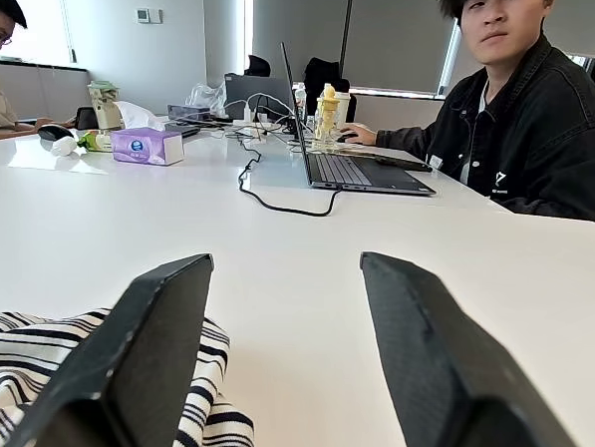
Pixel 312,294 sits 28.2 cm from the camera.
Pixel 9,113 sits 125.7 cm from the camera.
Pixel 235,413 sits 12.7 cm from the camera.
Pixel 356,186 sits 63.8 cm from the camera.
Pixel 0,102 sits 120.8 cm from the camera.
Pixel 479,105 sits 82.8 cm from the camera.
